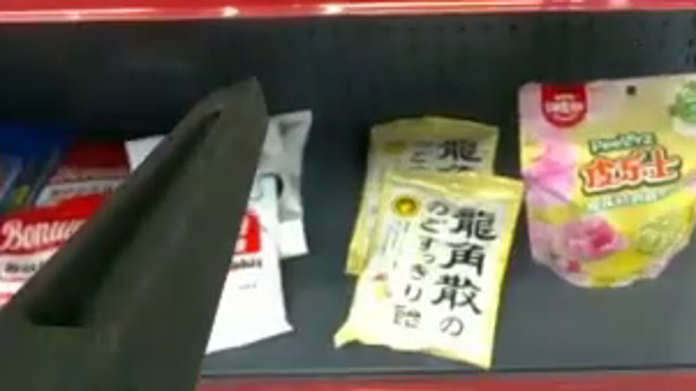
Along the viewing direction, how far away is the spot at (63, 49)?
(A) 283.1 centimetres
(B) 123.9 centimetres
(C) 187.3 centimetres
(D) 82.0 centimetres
(D)
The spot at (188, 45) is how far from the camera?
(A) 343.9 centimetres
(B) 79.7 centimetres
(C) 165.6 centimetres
(B)
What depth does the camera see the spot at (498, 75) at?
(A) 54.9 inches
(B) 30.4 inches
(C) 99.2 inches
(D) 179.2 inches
(B)
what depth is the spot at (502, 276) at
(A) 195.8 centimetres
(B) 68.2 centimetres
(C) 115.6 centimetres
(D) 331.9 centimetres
(B)
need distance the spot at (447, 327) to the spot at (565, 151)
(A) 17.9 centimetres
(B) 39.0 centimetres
(A)
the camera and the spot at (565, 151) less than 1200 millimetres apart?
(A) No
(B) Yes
(B)
